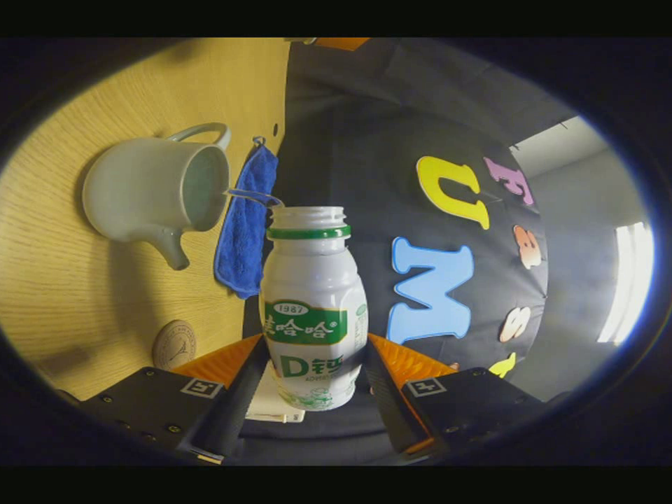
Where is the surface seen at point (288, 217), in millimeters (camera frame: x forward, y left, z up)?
(97, 22, 19)

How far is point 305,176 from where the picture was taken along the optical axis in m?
0.56

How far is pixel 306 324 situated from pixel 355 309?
0.03m

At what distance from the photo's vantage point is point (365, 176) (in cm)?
57.4

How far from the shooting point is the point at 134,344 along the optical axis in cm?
9.3

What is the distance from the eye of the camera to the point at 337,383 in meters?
0.11

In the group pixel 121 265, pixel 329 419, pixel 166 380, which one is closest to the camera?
pixel 166 380

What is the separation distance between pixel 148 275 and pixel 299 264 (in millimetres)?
145

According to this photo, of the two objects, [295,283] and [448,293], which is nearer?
[295,283]

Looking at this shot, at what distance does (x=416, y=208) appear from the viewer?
1.904 feet

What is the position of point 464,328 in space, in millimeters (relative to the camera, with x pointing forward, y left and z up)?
(583, -473, -282)

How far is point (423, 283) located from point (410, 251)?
4.34 inches

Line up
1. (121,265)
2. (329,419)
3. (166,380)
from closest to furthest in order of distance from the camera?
1. (166,380)
2. (121,265)
3. (329,419)

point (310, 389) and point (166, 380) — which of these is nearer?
point (166, 380)

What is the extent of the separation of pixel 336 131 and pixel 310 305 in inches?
25.63

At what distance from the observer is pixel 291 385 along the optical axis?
0.11 m

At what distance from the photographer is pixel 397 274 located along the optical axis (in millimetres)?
552

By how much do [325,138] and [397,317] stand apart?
2.028 ft

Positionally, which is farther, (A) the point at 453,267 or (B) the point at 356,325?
(A) the point at 453,267

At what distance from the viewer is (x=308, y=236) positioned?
9.5 centimetres

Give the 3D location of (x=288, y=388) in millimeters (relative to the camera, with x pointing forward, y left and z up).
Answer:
(109, 27, -101)

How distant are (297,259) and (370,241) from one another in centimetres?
47.2

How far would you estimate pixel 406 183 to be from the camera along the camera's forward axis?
0.58 meters
